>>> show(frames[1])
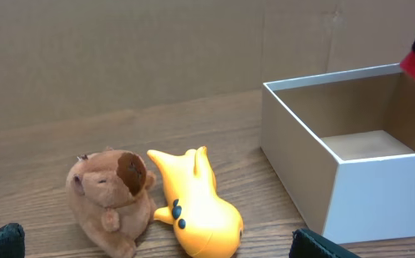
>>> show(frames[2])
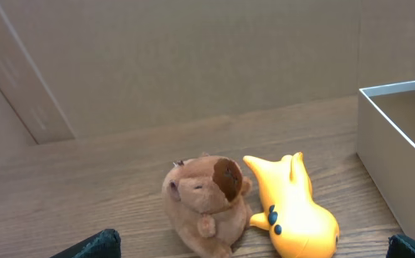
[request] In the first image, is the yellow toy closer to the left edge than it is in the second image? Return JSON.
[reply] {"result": "yes"}
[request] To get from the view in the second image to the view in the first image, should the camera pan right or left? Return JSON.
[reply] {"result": "right"}
